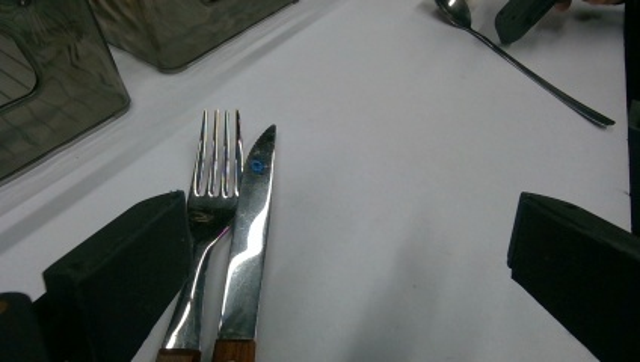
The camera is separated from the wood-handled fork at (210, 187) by 6.1 inches.
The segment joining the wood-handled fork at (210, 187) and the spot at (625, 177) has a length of 8.9 inches.
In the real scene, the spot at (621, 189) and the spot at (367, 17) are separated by 8.4 inches, point to point.
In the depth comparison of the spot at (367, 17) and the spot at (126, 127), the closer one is the spot at (126, 127).
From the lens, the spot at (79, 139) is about 6.5 inches away.
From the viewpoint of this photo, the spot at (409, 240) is 5.8 inches away.
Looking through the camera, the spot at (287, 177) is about 6.4 inches away.
